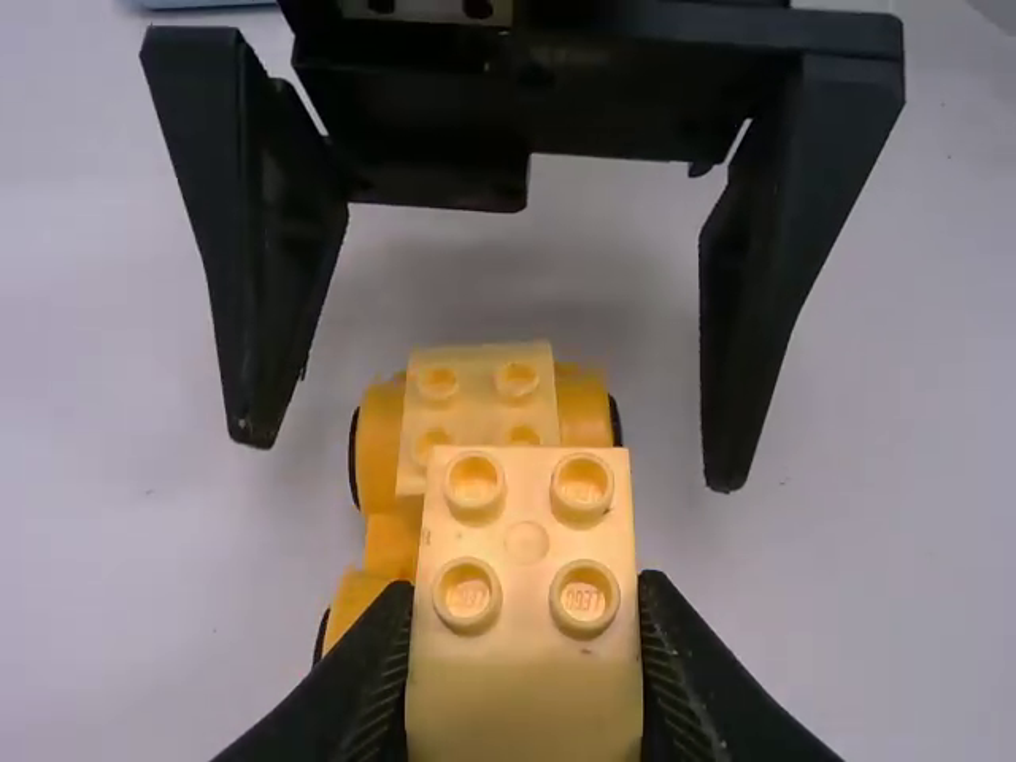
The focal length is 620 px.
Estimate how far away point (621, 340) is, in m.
0.190
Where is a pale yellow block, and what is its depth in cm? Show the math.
Position in the image: (524, 646)
Endpoints: (415, 604), (635, 604)
Apparent size = 635 - 415 = 220 px
Physical size ≈ 3.1 cm
Distance from the camera = focal length × physical size / apparent size = 620 × 3.1 / 220 = 8.7 cm
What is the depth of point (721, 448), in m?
0.120
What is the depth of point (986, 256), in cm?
21.3
